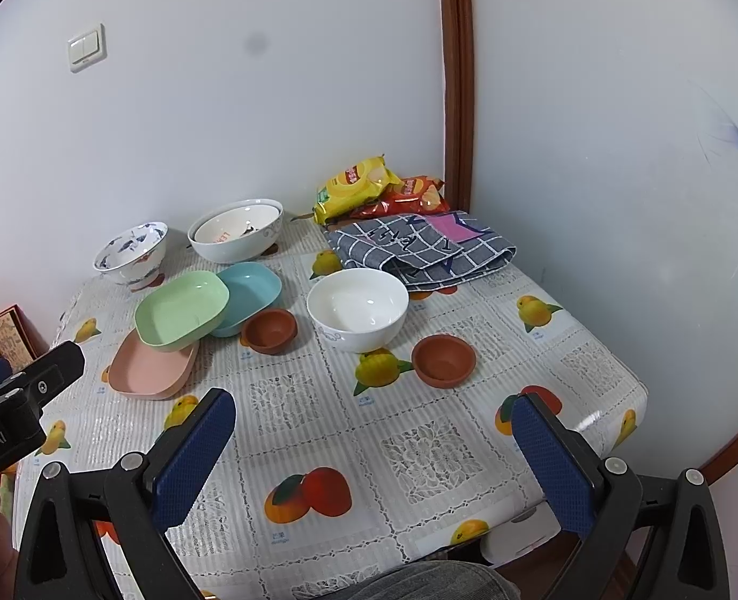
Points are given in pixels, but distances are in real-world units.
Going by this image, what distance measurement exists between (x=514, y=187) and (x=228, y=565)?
30.74 inches

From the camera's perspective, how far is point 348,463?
29.2 centimetres

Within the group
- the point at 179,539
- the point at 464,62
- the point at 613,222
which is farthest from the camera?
the point at 464,62

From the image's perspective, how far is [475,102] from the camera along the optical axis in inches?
25.59

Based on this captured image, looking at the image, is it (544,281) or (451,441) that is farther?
(544,281)

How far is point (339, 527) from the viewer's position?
24.0cm

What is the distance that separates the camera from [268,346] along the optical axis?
0.412m

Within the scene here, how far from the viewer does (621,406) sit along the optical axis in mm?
299

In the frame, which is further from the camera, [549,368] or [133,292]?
[133,292]

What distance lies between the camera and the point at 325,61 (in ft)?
1.833

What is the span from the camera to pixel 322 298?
0.421m

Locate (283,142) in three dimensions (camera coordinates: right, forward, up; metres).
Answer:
(-0.184, 0.635, 0.337)

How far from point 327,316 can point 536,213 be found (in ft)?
1.561

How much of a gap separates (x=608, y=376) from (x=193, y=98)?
85.1 centimetres

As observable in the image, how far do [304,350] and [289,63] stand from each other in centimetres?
57.0

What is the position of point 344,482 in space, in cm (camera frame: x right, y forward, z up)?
(-2.3, 27.6, -17.1)

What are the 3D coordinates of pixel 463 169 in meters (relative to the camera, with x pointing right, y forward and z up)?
(0.236, 0.763, 0.329)

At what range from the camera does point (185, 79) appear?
47.8 cm

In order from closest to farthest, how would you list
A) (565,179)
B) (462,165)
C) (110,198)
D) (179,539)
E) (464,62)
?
(179,539), (565,179), (110,198), (464,62), (462,165)

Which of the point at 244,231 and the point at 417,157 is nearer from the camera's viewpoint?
the point at 244,231

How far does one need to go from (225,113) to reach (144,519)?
0.708 m

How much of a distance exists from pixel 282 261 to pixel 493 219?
500mm

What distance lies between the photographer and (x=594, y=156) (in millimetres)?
415
